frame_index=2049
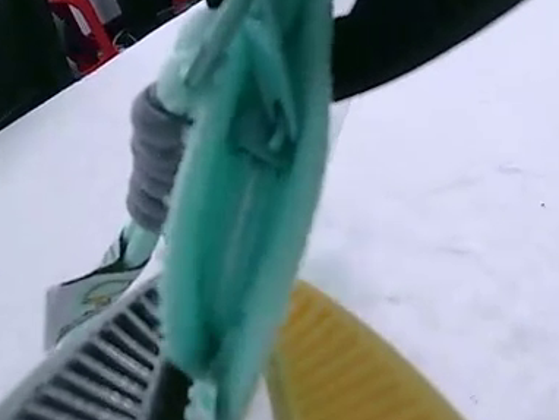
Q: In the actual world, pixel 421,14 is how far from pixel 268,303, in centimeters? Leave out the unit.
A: 4.7
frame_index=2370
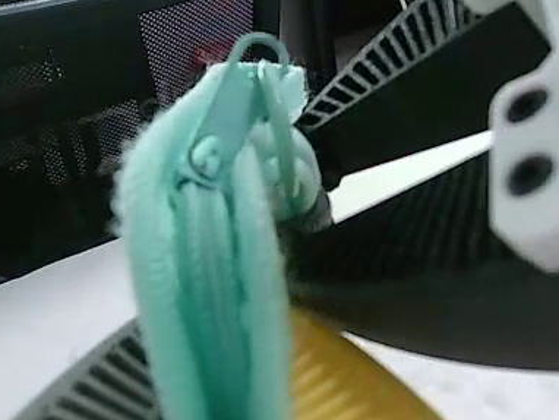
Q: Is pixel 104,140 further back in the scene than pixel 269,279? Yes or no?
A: Yes
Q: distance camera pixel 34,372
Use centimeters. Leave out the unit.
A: 41.1
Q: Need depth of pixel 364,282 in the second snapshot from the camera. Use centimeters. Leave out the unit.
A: 10.0
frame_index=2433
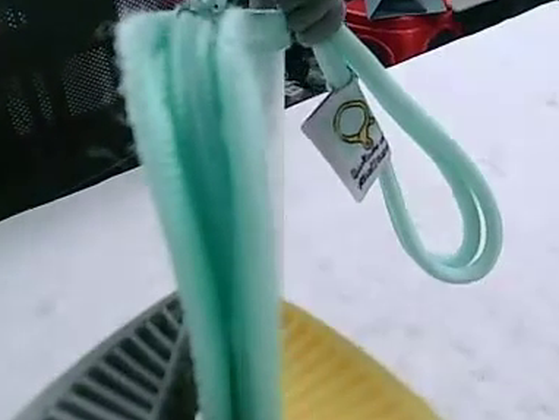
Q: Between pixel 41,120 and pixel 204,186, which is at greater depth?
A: pixel 41,120
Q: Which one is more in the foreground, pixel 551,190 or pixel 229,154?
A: pixel 229,154
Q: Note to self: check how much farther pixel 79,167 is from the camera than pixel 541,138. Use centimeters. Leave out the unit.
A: 20.9
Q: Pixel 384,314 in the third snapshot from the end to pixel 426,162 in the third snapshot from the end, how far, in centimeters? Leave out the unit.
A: 10.1
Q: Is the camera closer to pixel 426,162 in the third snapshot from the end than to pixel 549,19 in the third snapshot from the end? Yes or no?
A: Yes
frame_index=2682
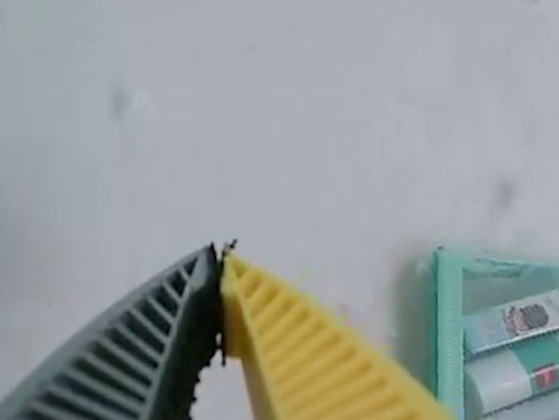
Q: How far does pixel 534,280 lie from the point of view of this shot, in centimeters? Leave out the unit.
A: 29.3
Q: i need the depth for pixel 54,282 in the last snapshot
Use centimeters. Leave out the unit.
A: 30.2
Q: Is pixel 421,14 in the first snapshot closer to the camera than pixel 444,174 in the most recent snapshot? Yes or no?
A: Yes
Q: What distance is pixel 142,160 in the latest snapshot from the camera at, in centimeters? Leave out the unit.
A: 31.5
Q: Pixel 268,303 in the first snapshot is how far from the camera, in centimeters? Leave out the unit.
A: 10.0
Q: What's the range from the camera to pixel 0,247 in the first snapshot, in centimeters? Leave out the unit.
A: 39.1
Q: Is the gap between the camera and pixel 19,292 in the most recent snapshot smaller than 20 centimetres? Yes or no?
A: No
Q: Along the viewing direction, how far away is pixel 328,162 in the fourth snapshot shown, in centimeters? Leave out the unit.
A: 31.1
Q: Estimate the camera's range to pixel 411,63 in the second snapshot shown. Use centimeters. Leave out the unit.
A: 12.6
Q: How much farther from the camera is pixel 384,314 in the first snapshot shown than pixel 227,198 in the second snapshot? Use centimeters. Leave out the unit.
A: 18.7
